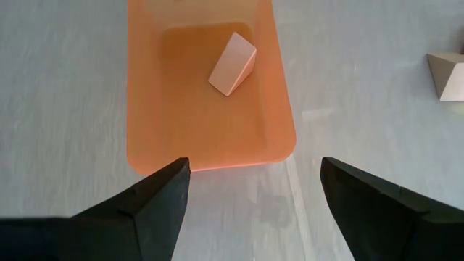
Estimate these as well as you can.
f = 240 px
With respect to the image's vertical axis, is the pale block seen at (233, 69) displaced down or up from the orange tray seen at (233, 130)?
Answer: up
Does forward motion of 5.6 cm put the gripper's fingertips on the far side of the point level with the orange tray seen at (233, 130)?
Answer: No.
